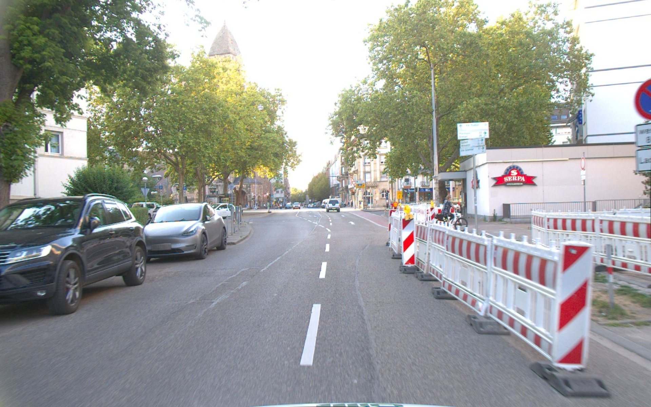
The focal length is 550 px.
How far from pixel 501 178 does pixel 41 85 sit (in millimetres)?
26546

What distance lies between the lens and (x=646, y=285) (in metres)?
9.36

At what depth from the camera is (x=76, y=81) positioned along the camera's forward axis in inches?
597

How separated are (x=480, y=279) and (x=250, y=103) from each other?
2568 inches

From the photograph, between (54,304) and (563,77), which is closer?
(54,304)

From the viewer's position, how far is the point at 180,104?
54.8m

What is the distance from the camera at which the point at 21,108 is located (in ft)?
49.2

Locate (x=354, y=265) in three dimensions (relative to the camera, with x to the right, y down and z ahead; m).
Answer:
(0.60, 1.55, 13.75)

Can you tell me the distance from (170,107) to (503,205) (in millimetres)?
35000

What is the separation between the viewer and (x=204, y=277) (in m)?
11.9

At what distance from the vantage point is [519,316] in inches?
242

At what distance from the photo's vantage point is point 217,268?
45.4 feet

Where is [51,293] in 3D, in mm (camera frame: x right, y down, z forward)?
(-3725, 1181, 7307)

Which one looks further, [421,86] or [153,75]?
[421,86]

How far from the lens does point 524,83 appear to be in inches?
1737

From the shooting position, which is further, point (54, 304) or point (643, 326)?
point (54, 304)

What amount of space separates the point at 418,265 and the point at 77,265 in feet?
23.2

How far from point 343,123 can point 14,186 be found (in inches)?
1431

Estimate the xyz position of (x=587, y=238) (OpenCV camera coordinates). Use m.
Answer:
(5.50, 0.79, 11.74)

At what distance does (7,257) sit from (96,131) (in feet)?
175

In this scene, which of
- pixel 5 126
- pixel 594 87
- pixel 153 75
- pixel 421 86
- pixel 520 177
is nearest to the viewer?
pixel 5 126

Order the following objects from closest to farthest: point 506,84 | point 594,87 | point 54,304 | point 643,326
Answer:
point 643,326 < point 54,304 < point 506,84 < point 594,87

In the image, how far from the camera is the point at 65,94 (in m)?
16.0
